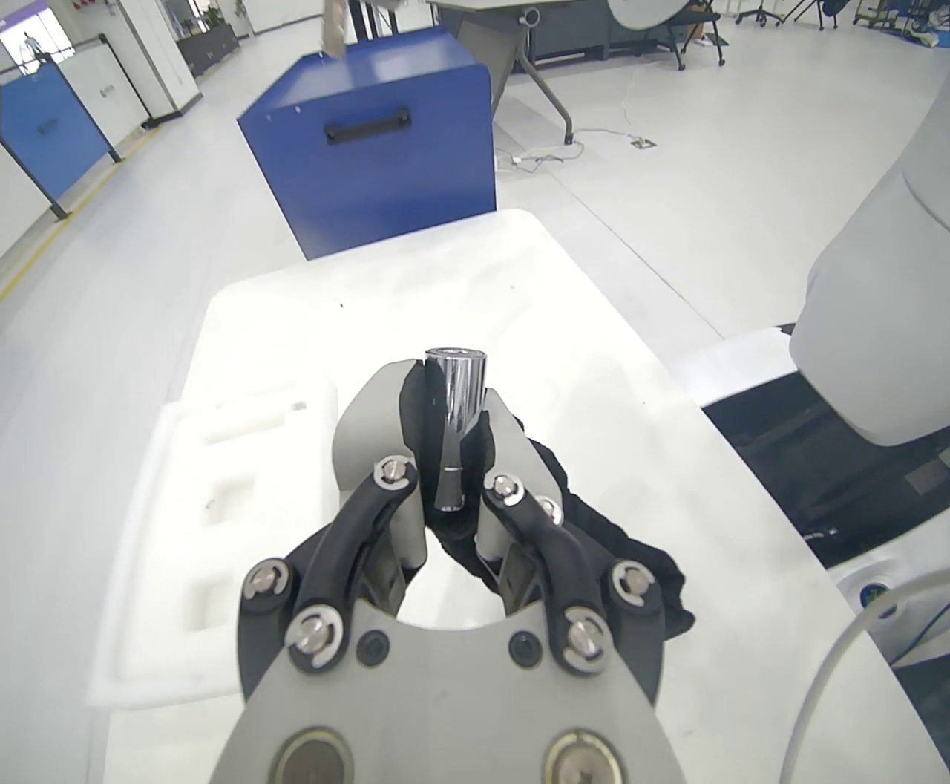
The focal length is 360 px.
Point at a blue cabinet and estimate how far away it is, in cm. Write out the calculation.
Location: (370, 170)
Endpoints: (261, 170), (491, 109)
Apparent span = sqrt((491 - 261)^2 + (170 - 109)^2) = 238 px
Actual span ≈ 40.1 cm
Depth = focal length * actual span / apparent span = 360 * 40.1 / 238 = 60.7 cm
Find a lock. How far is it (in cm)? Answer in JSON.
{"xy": [453, 433], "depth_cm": 10.6}
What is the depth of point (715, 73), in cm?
280.7
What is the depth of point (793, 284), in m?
1.281
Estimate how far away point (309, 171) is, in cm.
59.8
